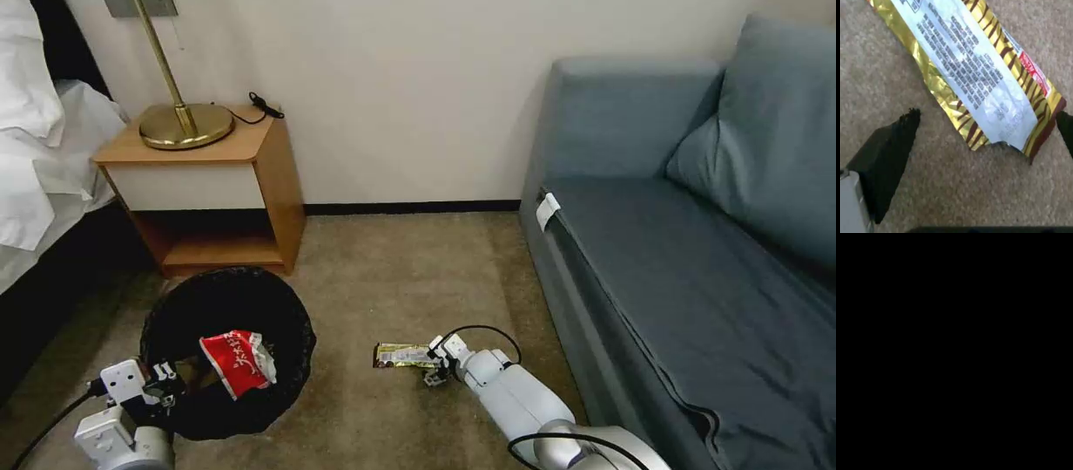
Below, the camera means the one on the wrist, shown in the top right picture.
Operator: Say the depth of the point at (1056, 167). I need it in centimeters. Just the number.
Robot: 12.0
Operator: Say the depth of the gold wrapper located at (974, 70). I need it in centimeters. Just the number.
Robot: 10.9
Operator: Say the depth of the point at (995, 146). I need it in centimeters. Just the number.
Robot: 12.0
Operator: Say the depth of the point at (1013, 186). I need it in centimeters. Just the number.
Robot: 11.5
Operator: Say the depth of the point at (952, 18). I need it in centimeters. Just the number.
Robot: 10.8
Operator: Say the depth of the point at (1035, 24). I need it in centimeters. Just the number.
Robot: 14.3
